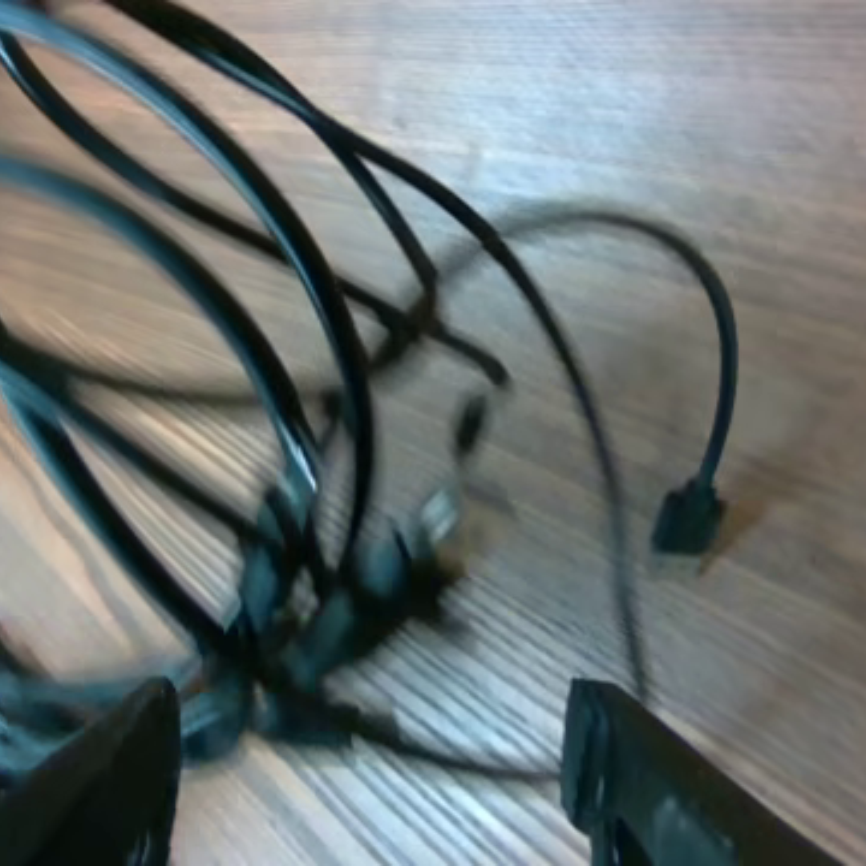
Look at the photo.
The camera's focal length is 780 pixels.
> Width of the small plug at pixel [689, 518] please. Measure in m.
0.015 meters
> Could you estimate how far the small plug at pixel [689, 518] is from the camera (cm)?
21.2 centimeters
